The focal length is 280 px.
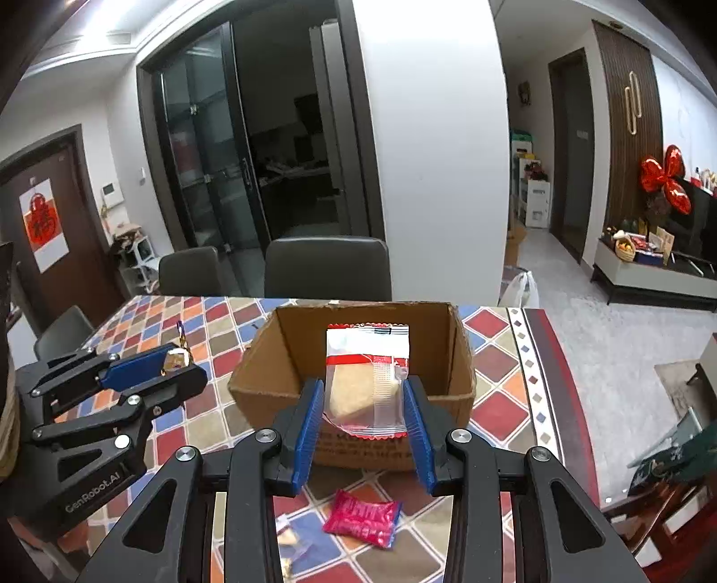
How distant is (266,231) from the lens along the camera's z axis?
1523 millimetres

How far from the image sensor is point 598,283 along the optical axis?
5.552 feet

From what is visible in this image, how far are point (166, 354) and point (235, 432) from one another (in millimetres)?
281

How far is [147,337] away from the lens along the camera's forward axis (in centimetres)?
60.9

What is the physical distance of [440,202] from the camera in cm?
113.3

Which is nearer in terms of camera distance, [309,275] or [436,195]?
[309,275]

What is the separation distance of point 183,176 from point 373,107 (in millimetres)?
1354

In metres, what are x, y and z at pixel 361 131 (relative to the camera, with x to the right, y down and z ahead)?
(-0.005, -0.768, 1.016)

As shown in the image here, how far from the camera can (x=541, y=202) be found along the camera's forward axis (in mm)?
2576

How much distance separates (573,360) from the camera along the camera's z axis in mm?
1179

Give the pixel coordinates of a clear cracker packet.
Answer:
(367, 380)

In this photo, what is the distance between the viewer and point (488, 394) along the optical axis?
0.362 m

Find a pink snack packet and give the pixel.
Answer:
[363, 523]

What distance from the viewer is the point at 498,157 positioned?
37.09 inches

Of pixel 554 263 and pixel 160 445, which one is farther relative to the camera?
pixel 554 263

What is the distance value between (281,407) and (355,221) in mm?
1382

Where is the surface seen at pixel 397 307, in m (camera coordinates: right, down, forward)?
(0.041, -0.002, 0.327)

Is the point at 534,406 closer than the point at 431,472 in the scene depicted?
No

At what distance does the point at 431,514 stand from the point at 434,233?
1176 mm
